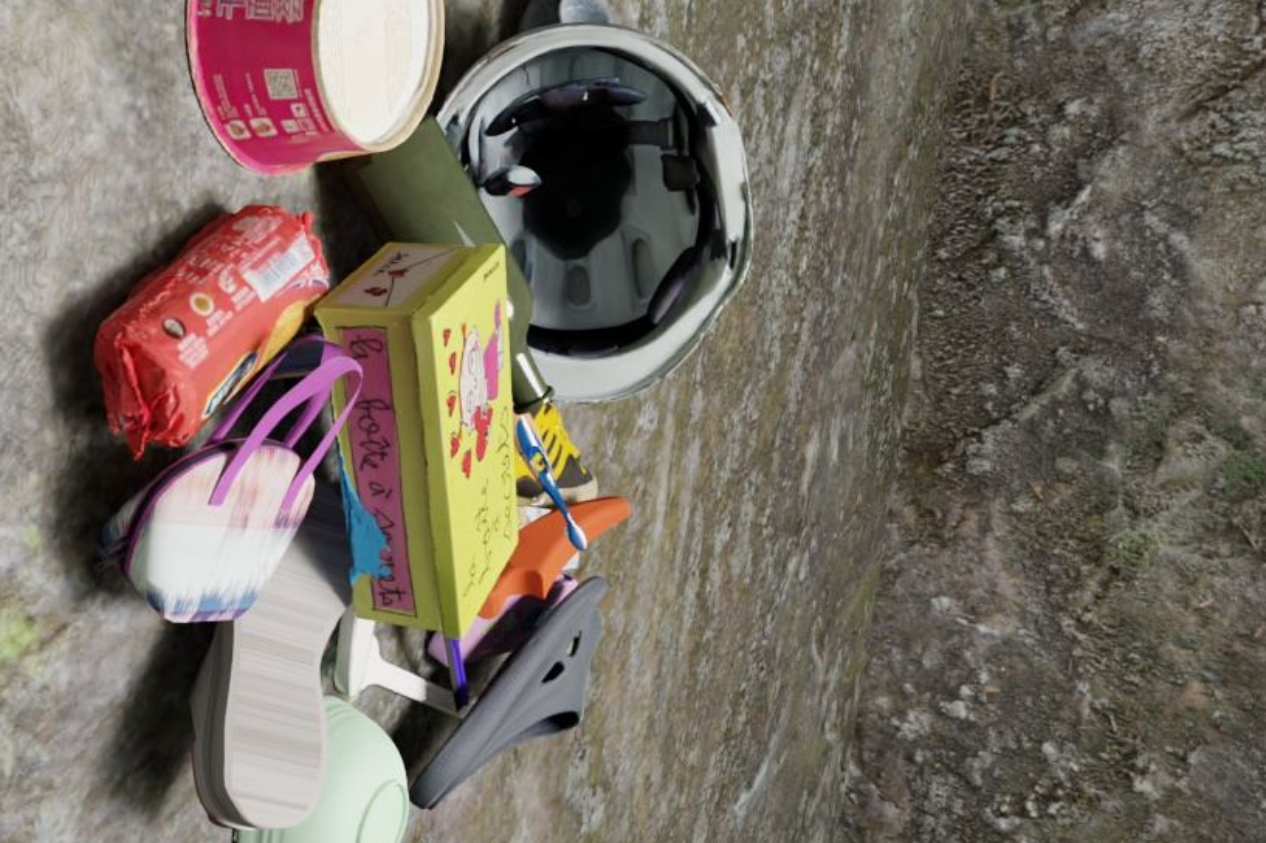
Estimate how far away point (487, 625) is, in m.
1.22
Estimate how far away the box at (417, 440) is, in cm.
88.3
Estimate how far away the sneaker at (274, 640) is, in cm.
89.9
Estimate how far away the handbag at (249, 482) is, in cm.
79.3
